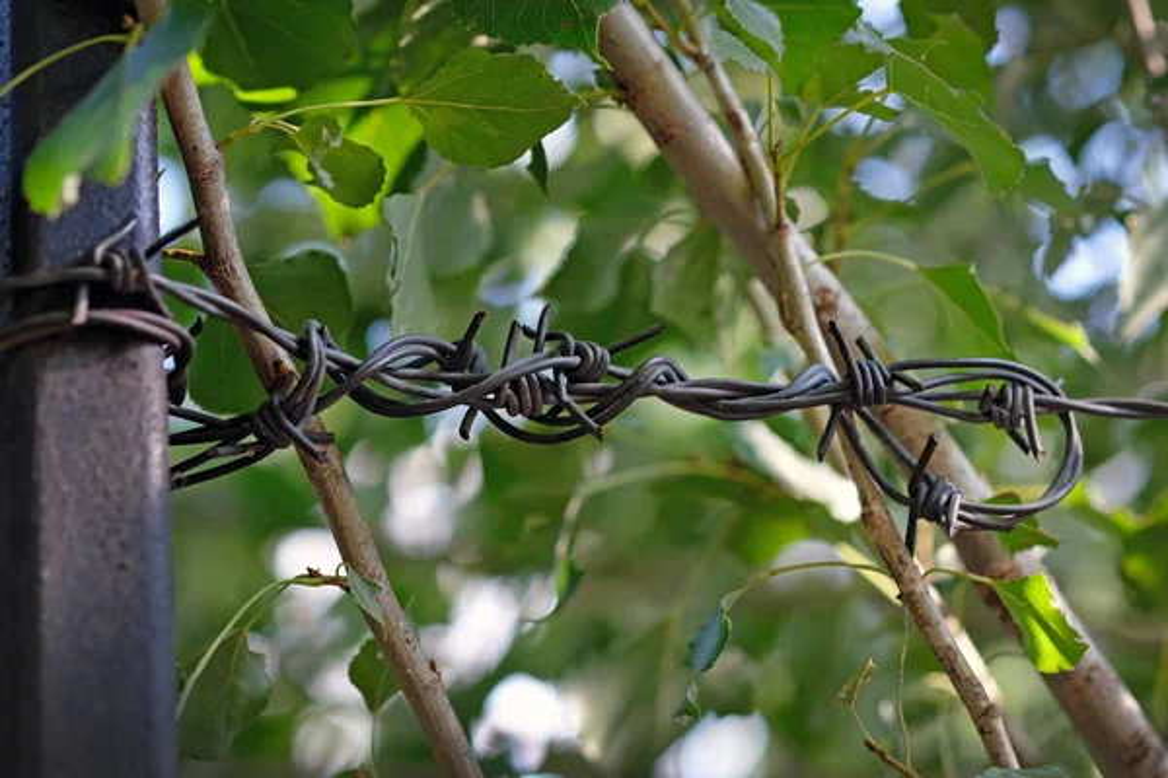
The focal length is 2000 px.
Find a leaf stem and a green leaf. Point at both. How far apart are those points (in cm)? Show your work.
Leaf stem: at (296, 113), depth ≈ 61.4 cm
Green leaf: at (489, 107), depth ≈ 61.8 cm
Gap in the image plane ≈ 5.9 cm
Depth gap = 61.8 − 61.4 = 0.4 cm
Distance = √(gap in the image plane² + depth gap²) = √(5.9² + 0.4²) = 5.9 cm
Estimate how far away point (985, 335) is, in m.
0.738
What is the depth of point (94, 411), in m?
0.498
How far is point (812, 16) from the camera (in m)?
0.724
